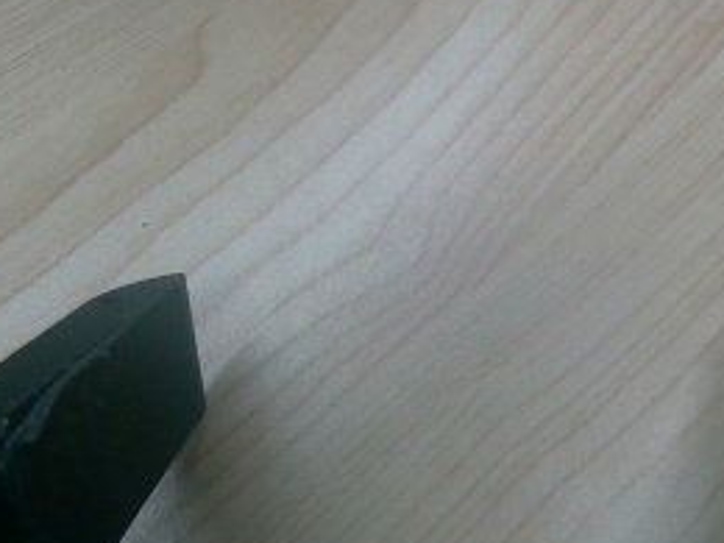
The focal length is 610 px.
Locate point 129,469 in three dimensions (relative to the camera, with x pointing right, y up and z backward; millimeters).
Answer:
(-27, -24, -75)

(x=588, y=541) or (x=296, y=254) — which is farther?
(x=296, y=254)

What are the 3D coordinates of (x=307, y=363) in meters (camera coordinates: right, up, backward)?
(-0.010, -0.017, -0.113)

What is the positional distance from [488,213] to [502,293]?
0.018 meters

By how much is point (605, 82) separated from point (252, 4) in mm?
84

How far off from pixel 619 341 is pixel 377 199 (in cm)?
5.5

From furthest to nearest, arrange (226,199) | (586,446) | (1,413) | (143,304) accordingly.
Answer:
(226,199) → (586,446) → (143,304) → (1,413)

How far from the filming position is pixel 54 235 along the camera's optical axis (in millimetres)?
129

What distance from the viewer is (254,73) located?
0.140 meters

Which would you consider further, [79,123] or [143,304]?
[79,123]

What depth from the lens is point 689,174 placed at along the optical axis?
11.9cm

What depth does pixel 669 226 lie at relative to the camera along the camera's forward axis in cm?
11.5

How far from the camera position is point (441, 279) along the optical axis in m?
0.116

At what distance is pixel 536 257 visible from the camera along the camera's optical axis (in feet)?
0.380

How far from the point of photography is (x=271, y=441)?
10.9cm

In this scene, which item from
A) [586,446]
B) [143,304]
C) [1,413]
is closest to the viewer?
[1,413]

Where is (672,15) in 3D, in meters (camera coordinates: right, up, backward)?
(0.072, 0.060, -0.135)

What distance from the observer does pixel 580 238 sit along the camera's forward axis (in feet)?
0.382

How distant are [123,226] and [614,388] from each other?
10.1 centimetres

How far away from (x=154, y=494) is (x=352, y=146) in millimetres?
76

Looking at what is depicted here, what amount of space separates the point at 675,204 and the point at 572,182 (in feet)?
0.071

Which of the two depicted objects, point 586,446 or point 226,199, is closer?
point 586,446

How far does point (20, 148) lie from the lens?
0.454 feet
